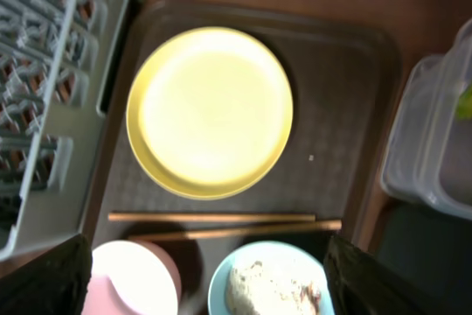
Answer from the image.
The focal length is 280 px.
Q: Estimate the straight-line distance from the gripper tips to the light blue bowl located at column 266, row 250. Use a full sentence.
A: The light blue bowl located at column 266, row 250 is located 22.6 cm from the end effector's fingertips.
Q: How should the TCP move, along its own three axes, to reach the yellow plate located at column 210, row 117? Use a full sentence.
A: Go 0.5 cm to the right, 2.3 cm down and 24.1 cm forward.
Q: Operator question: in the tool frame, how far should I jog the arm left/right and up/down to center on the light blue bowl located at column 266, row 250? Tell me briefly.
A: Go 6.4 cm to the right and 14.5 cm down.
